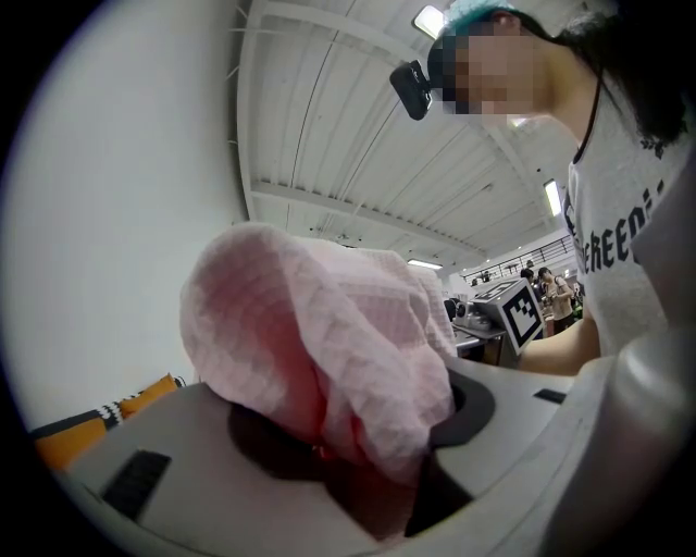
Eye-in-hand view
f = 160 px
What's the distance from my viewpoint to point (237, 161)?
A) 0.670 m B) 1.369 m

B) 1.369 m

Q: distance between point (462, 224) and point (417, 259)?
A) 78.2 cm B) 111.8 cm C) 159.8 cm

C) 159.8 cm

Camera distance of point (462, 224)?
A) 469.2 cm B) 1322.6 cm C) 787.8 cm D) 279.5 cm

D) 279.5 cm

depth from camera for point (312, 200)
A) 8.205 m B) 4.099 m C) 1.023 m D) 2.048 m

D) 2.048 m

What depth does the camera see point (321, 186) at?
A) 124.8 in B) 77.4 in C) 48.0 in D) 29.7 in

B) 77.4 in

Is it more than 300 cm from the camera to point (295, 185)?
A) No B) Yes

A) No

